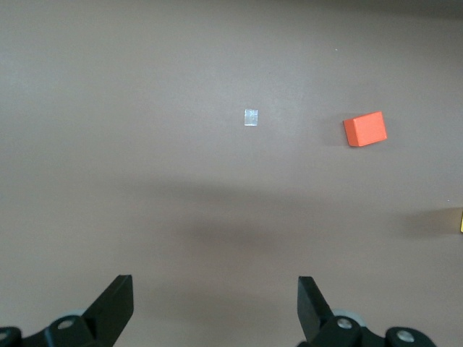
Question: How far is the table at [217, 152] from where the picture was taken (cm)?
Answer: 53.7

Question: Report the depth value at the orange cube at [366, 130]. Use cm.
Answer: 47.6

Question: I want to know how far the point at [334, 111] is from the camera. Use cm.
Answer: 52.0

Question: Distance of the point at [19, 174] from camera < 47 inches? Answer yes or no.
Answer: yes

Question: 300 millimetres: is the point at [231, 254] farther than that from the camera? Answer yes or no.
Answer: yes

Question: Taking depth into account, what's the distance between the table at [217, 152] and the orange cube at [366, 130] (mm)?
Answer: 266

